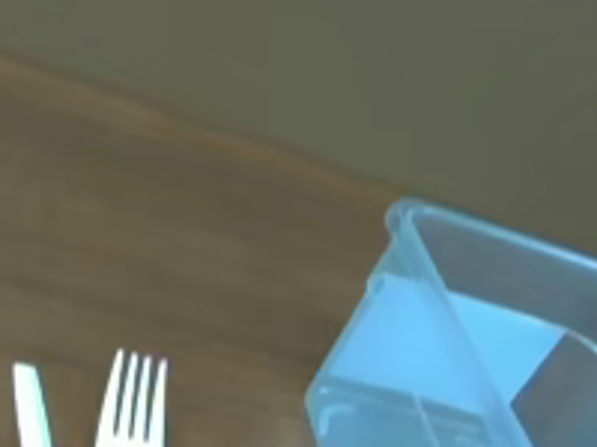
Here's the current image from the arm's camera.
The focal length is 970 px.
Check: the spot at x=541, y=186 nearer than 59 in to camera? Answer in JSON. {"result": true}
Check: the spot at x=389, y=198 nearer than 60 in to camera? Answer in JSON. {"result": true}
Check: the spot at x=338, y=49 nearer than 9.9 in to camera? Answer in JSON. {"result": false}
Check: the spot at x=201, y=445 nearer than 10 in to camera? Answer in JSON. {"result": false}
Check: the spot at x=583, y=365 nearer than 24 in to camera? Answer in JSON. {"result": true}
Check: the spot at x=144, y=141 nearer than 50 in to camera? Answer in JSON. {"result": true}
